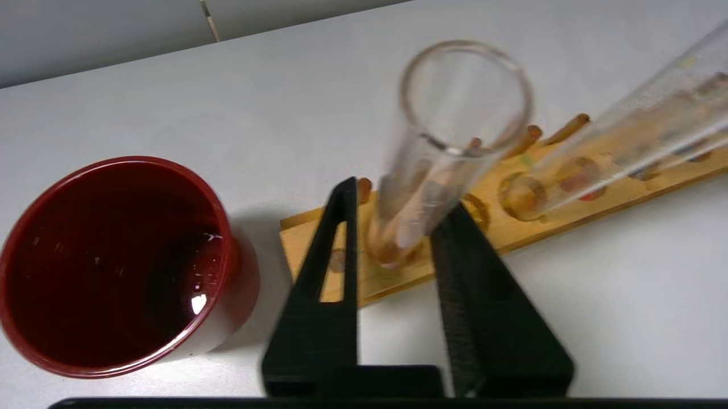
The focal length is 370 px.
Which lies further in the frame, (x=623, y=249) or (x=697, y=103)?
(x=623, y=249)

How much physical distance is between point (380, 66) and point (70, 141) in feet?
0.73

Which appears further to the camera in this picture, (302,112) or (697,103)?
(302,112)

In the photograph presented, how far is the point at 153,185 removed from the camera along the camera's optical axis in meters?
0.16

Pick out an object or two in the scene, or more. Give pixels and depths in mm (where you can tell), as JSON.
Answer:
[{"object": "glossy dark red cup", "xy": [114, 261], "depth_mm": 176}, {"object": "wooden rack", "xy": [568, 204]}]

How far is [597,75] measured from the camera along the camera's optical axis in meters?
0.29

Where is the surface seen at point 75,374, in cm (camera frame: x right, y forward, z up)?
(-9.5, 12.1, -5.7)

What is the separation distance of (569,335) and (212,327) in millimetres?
203

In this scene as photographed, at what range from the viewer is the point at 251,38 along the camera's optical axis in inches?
11.07

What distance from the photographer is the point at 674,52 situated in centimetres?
29.8

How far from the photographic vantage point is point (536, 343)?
7.0 cm

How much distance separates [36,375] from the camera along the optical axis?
19.9 centimetres

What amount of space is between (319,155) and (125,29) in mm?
160

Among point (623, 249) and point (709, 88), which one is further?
point (623, 249)

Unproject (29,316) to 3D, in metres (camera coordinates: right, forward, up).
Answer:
(-0.120, 0.132, -0.042)

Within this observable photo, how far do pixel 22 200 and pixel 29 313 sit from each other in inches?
5.57

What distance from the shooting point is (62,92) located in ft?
0.84

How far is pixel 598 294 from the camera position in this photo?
230 mm
